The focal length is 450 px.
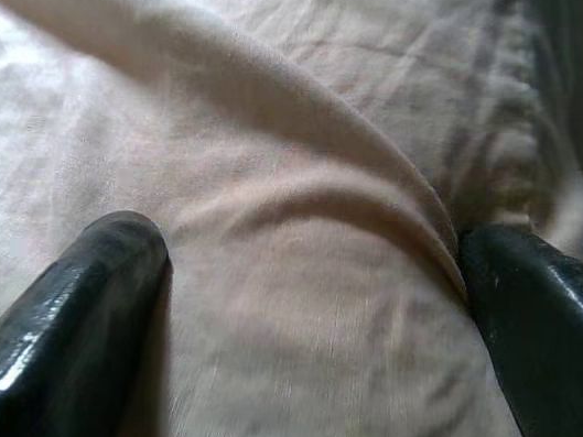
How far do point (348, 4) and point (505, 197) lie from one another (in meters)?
0.065

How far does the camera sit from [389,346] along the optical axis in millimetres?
81

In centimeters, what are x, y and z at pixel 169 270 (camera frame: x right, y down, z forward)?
(-2.7, 1.2, 9.7)

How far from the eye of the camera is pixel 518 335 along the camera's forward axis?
0.254 ft

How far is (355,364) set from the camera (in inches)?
3.09

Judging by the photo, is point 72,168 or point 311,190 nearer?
point 311,190

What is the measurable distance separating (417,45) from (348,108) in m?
0.030

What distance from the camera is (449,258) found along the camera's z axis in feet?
0.304

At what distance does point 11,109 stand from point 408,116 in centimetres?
12.4

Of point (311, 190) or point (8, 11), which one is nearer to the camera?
point (311, 190)

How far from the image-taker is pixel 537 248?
81 millimetres

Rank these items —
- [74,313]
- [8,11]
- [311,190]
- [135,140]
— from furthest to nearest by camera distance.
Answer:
[8,11] → [135,140] → [311,190] → [74,313]

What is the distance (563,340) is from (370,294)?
0.109 ft

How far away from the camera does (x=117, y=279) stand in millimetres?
76

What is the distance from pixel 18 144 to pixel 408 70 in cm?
11.3

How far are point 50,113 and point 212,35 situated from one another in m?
0.056

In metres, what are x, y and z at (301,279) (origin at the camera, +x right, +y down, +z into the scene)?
(0.002, 0.012, 0.088)

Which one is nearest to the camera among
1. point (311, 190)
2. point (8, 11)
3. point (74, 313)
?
point (74, 313)

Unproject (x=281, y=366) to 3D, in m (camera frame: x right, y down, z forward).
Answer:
(-0.002, 0.027, 0.079)

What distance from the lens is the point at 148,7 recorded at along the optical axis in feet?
0.452

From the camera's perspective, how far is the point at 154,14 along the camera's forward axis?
0.134m

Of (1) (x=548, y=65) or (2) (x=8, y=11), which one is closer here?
(1) (x=548, y=65)

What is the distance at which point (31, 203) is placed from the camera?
11.7cm
